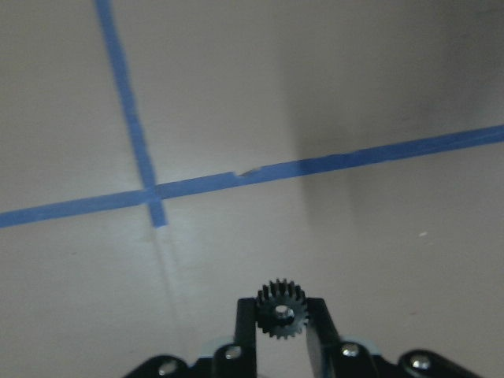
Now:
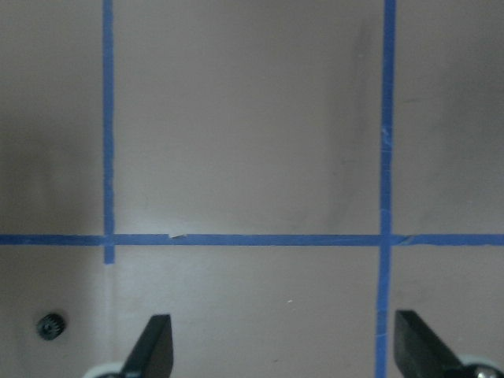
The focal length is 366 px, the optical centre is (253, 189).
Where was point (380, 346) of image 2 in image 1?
out of view
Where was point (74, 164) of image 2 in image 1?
[77, 93]
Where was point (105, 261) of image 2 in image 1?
[155, 224]
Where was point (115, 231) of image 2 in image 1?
[158, 181]
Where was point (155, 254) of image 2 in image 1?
[221, 203]
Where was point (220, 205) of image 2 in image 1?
[304, 114]
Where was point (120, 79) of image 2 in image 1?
out of view
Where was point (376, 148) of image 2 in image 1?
out of view
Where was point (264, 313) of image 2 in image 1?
[386, 256]
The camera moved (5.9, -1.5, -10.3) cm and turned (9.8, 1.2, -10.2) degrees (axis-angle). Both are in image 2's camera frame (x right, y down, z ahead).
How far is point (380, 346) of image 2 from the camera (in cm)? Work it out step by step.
Same point in image 1: out of view, so can't triangulate
Estimated depth ≈ 32.6 cm
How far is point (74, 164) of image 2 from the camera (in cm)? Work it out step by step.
Same point in image 1: (77, 93)
Lens distortion: small
Corrected for the turn = (77, 93) rotated by (-9.8, -1.2, 10.2) degrees = (88, 128)
Shift in y = 128 - 164 = -36 px
Pixels from centre = 128 - 189 = -61 px
Depth = (focal length × move down - pixels from centre × move ahead) / shift = (366 × (-1.5) - (-61) × (-10.3)) / (-36) = (-549 - 628.3) / (-36) = -1177.3 / (-36) = 32.7 cm
